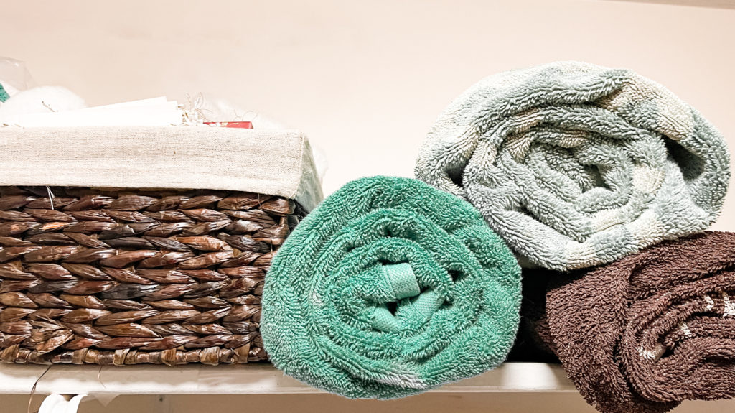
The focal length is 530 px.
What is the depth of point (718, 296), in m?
0.290
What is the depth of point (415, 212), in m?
0.286
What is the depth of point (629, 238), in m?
0.285
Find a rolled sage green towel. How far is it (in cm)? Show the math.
Position in the image: (578, 163)
Endpoints: (424, 144), (728, 179)
Apparent size = sqrt((728 - 424)^2 + (179 - 144)^2) = 306 px
Physical size ≈ 17.0 cm
Distance from the camera = focal length * physical size / apparent size = 530 * 17.0 / 306 = 29.4 cm
